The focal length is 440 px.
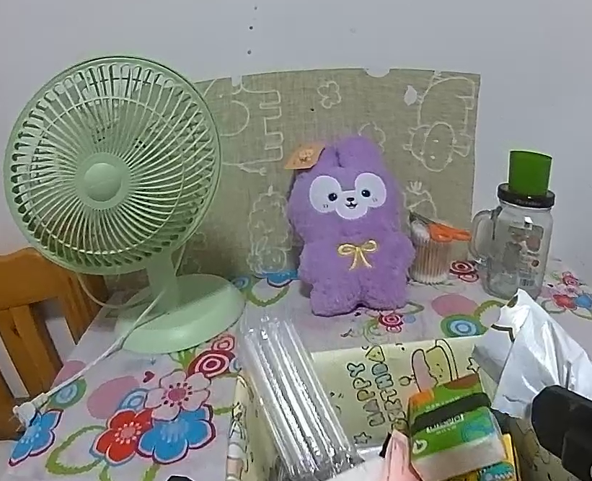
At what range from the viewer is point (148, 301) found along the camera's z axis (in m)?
0.54

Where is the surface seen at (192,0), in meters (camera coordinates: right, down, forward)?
(-0.146, -0.327, 0.521)

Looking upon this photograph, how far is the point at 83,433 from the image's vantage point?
36.6cm

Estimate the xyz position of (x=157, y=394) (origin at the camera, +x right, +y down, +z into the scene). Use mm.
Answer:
(-142, 145, 410)

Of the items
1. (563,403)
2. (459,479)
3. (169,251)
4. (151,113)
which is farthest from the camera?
(169,251)

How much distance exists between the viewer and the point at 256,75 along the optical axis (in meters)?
0.56

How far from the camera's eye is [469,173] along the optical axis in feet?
1.96

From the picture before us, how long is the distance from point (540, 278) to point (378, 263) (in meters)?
0.21

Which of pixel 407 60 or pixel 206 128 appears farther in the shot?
pixel 407 60

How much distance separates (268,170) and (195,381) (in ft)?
0.99

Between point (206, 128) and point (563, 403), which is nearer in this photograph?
point (563, 403)

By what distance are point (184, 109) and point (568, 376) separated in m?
0.37

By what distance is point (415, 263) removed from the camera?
0.57 meters

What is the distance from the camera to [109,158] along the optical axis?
0.37 meters

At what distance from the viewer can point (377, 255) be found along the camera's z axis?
1.643ft

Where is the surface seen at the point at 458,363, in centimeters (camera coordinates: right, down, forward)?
(11.0, 8.1, 27.8)

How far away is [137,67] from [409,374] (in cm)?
34.0

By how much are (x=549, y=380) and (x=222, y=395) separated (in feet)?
1.12

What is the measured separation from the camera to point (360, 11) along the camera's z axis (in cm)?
52.7

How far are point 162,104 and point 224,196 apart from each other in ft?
0.82

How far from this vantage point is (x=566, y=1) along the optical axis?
498mm

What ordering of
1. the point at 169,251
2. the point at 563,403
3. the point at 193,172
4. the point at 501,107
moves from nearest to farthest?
the point at 563,403 → the point at 193,172 → the point at 169,251 → the point at 501,107

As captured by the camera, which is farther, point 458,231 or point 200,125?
point 458,231
